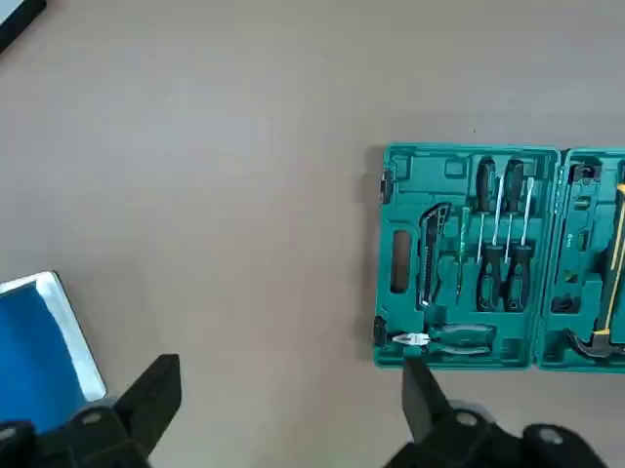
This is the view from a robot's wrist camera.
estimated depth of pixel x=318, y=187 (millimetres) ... 588
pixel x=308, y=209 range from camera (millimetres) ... 594
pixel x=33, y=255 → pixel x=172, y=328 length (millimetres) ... 254
